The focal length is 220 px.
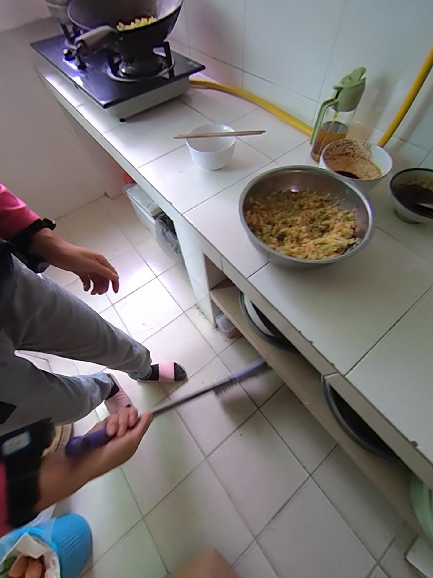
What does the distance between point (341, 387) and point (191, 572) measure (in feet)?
2.81

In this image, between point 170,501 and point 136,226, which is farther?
point 136,226

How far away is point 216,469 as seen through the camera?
3.056 feet

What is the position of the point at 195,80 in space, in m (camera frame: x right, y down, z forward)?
(-0.092, -0.894, 0.958)

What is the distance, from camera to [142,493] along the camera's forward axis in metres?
0.87

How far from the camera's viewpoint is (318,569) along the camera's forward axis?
30.96 inches

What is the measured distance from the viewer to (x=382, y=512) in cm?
83.8

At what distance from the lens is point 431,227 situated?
496mm

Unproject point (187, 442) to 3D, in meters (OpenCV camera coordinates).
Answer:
(-0.125, 0.667, 0.969)

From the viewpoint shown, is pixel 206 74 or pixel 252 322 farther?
pixel 206 74

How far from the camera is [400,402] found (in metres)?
0.51

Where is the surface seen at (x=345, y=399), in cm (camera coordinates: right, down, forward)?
(24.9, 21.4, 43.2)

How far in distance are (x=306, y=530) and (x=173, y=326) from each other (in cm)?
98.5

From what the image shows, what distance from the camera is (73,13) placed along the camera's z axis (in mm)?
683

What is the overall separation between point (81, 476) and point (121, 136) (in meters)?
0.96

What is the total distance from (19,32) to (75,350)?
1.48 m

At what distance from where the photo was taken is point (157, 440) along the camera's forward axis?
96.1cm

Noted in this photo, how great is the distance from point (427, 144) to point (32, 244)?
855mm

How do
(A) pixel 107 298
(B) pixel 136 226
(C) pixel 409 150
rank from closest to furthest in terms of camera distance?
(C) pixel 409 150 → (A) pixel 107 298 → (B) pixel 136 226

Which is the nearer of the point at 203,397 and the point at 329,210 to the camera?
the point at 329,210

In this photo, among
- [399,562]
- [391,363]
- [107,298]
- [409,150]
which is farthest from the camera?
[107,298]

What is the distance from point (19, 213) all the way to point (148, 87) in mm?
797

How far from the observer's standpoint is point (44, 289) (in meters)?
0.49
